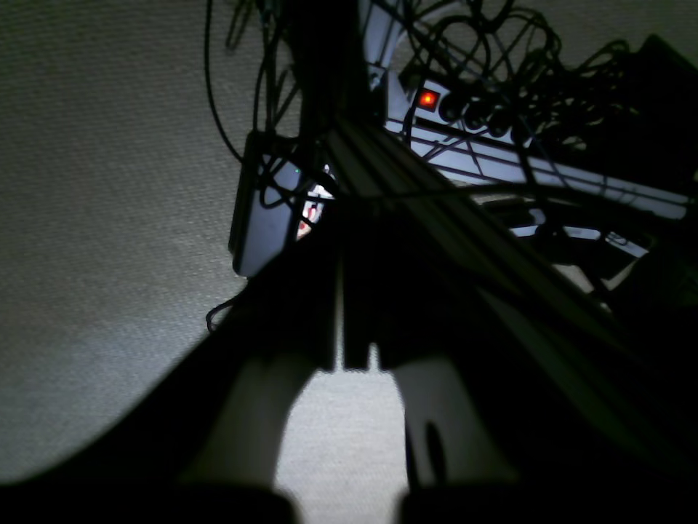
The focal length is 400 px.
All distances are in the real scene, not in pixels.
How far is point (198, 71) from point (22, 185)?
0.974ft

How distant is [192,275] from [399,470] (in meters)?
0.78

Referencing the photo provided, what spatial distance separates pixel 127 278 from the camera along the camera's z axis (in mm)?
650

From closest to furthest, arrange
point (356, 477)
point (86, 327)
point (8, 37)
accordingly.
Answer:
point (8, 37) < point (86, 327) < point (356, 477)

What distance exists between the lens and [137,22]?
0.49 m

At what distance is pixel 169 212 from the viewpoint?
60.9 centimetres

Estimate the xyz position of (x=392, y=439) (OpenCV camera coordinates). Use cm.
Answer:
(11.1, 44.8, 98.7)

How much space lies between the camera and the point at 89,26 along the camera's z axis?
487 millimetres

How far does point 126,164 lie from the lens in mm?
567

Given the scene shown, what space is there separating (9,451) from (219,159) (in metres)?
0.74

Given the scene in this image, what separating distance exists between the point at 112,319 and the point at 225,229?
0.26m

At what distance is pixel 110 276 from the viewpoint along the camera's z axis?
25.32 inches

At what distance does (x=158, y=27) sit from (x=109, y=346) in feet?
1.71

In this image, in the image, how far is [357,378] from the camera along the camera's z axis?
0.86 meters

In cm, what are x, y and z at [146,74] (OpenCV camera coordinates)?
(-26.3, -24.4, 52.0)

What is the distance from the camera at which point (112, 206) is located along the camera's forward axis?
0.59 m

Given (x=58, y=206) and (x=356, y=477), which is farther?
(x=356, y=477)

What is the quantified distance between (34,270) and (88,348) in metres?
0.17

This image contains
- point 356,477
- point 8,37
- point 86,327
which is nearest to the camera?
point 8,37

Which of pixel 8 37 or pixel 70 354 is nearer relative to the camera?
pixel 8 37

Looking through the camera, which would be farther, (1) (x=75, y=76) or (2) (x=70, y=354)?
(2) (x=70, y=354)

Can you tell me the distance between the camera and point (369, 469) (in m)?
1.03

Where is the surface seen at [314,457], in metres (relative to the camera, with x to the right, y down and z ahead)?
(-0.084, 0.479, 0.964)
